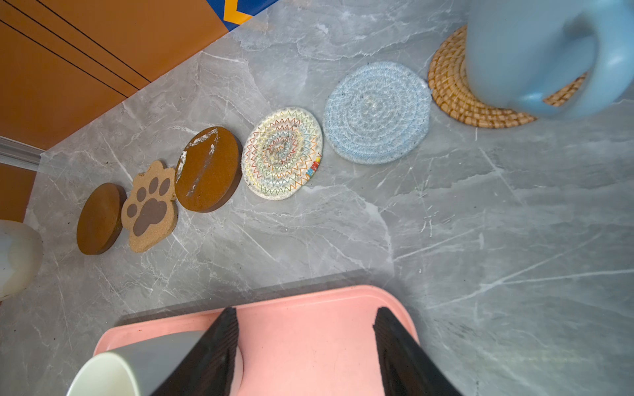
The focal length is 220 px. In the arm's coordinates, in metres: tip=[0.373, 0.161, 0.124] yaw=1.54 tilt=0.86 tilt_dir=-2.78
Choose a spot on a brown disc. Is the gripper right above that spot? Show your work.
Brown disc: pixel (100, 217)
Going straight down, the gripper lands at: (356, 293)
Error right in the image ~ -0.401 m
Error up in the image ~ 0.092 m
Image right, in the arm's axes = (cos(yaw), sin(yaw)) = (cos(1.54), sin(1.54)) = (0.031, 1.000)
Image up, in the arm's axes = (-sin(yaw), cos(yaw)) = (-1.000, 0.031)
Move = error right * image right + error up * image up = -0.401 * (0.031, 1.000) + 0.092 * (-1.000, 0.031) = (-0.104, -0.398) m
New position = tip + move = (0.373, 0.161) + (-0.104, -0.398) = (0.269, -0.237) m
Length of the move = sqrt((-0.104)**2 + (-0.398)**2) = 0.411 m
Lined up (within 0.02 m)? 0.411 >= 0.02, so no
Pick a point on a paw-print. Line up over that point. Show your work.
Paw-print: pixel (148, 212)
Going straight down, the gripper lands at: (356, 293)
Error right in the image ~ -0.290 m
Error up in the image ~ 0.091 m
Image right, in the arm's axes = (cos(yaw), sin(yaw)) = (cos(1.54), sin(1.54)) = (0.031, 1.000)
Image up, in the arm's axes = (-sin(yaw), cos(yaw)) = (-1.000, 0.031)
Move = error right * image right + error up * image up = -0.290 * (0.031, 1.000) + 0.091 * (-1.000, 0.031) = (-0.100, -0.287) m
New position = tip + move = (0.373, 0.161) + (-0.100, -0.287) = (0.273, -0.126) m
Length of the move = sqrt((-0.100)**2 + (-0.287)**2) = 0.304 m
Lined up before moving (within 0.02 m)? 0.304 >= 0.02, so no
